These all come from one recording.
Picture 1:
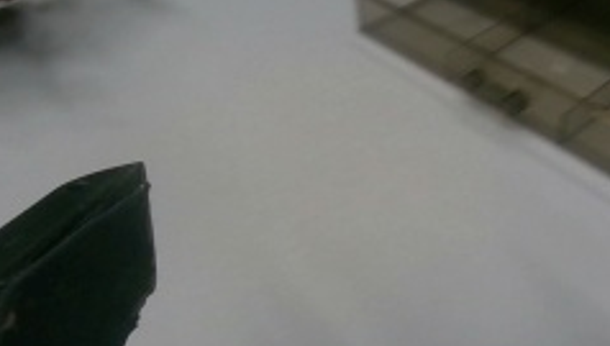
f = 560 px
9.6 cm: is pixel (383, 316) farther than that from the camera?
yes
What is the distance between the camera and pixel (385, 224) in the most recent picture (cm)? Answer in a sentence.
The camera sees pixel (385, 224) in the most recent picture at a depth of 22.9 cm.
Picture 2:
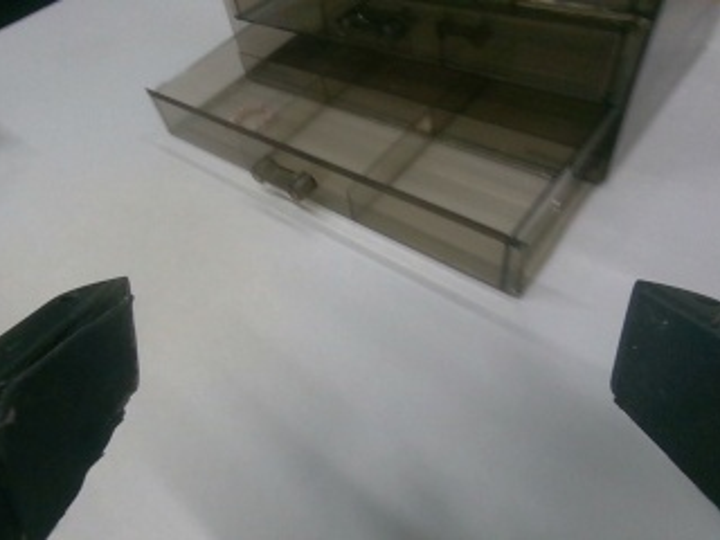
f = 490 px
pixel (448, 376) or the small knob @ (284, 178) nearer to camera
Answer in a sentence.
When pixel (448, 376) and the small knob @ (284, 178) are compared by distance to the camera, the closer is pixel (448, 376).
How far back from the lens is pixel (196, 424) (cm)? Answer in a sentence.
From the look of it, pixel (196, 424) is 17.1 cm from the camera.
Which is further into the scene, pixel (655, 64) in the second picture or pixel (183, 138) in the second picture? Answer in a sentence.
Given pixel (655, 64) in the second picture and pixel (183, 138) in the second picture, the farther one from the lens is pixel (183, 138) in the second picture.
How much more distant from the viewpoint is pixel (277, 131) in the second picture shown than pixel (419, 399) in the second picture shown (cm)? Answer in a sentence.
The front-to-back separation from pixel (419, 399) in the second picture shown back to pixel (277, 131) in the second picture shown is 10.6 cm.
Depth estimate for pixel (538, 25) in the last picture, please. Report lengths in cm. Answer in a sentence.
Seen from the camera, pixel (538, 25) in the last picture lies at a depth of 18.7 cm.
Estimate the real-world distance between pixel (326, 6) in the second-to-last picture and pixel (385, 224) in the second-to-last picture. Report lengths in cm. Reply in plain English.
Straight-line distance, pixel (326, 6) in the second-to-last picture to pixel (385, 224) in the second-to-last picture: 19.7 cm.
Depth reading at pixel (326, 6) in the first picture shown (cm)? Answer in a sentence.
The picture puts pixel (326, 6) in the first picture shown at a depth of 37.3 cm.
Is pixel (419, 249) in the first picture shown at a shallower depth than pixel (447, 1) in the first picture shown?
yes
